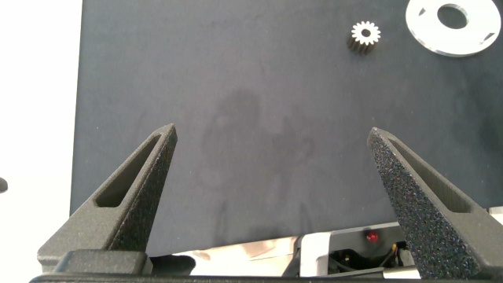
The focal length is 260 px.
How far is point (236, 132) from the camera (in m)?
0.37
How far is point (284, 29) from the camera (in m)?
0.42
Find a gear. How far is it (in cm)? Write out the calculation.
Position in the image: (364, 36)
Edge pixels: (358, 51), (369, 23)
Apparent span = sqrt((369 - 358)^2 + (51 - 23)^2) = 30 px
True span ≈ 4.4 cm
Depth = focal length * true span / apparent span = 260 * 4.4 / 30 = 38.1 cm
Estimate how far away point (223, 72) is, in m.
0.40
